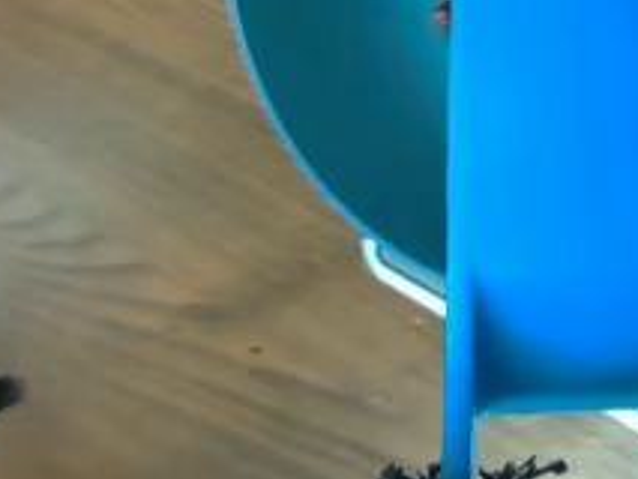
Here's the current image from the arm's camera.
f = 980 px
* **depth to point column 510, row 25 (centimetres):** 9
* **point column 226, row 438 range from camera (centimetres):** 44
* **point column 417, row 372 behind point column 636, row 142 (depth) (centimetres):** 27
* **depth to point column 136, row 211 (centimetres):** 44
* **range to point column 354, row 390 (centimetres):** 38
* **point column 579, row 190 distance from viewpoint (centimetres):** 9
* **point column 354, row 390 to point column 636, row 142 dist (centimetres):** 30
